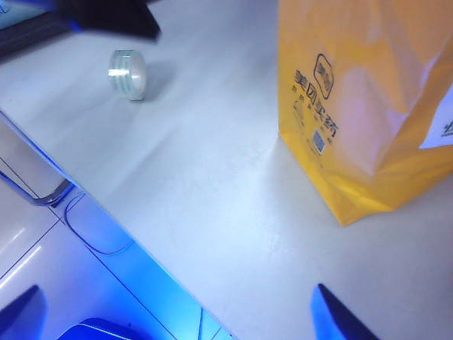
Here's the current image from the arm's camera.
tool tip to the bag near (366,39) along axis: 7.8 cm.
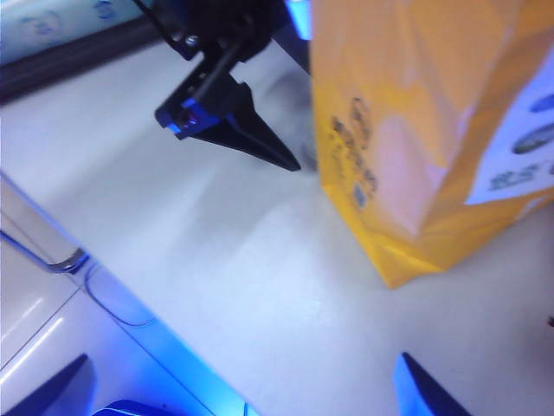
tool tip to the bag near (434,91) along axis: 5.7 cm.
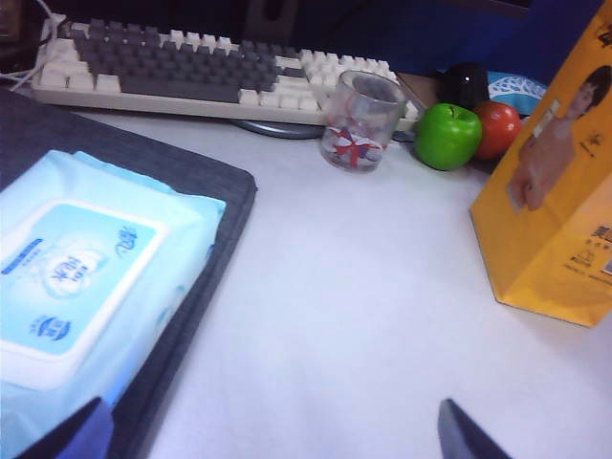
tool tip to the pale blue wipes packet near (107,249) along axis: 13.3 cm.
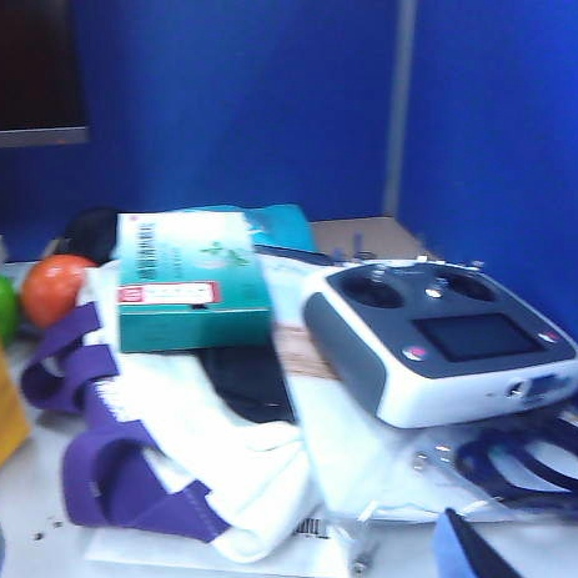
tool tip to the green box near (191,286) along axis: 28.5 cm.
